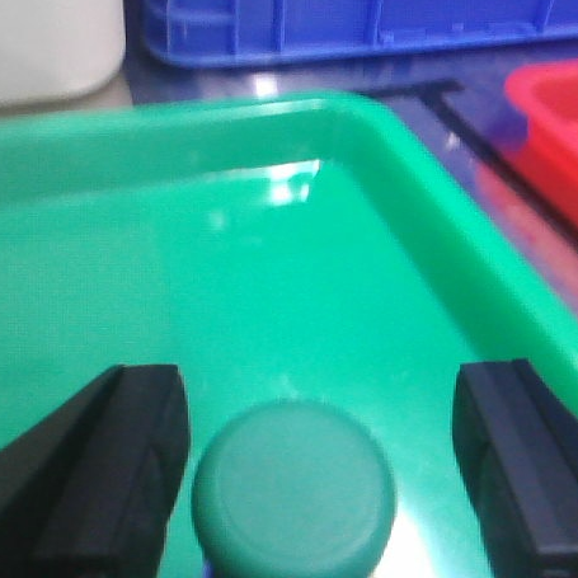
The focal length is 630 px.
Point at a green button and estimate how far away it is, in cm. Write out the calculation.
Position in the image: (295, 489)
Edge pixels: (193, 489), (394, 489)
Apparent size = 394 - 193 = 201 px
Actual size: about 3.7 cm
Depth = focal length * actual size / apparent size = 630 * 3.7 / 201 = 11.6 cm
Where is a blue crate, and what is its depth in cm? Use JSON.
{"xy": [207, 15], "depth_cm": 36.2}
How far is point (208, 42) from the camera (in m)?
0.37
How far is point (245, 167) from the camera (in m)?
0.31
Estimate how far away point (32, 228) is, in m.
0.27
